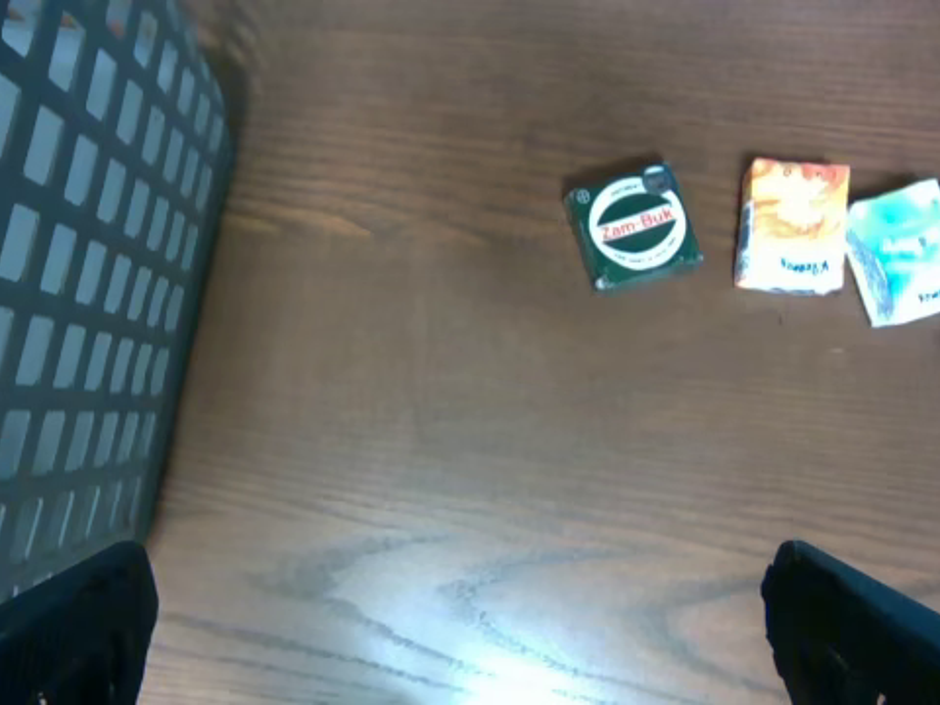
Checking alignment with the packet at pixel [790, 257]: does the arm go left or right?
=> right
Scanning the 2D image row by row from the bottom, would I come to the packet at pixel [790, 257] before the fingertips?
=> no
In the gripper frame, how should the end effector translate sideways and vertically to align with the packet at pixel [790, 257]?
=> 7.6 inches to the right / 1.5 inches down
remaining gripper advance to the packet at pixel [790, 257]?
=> 11.0 inches
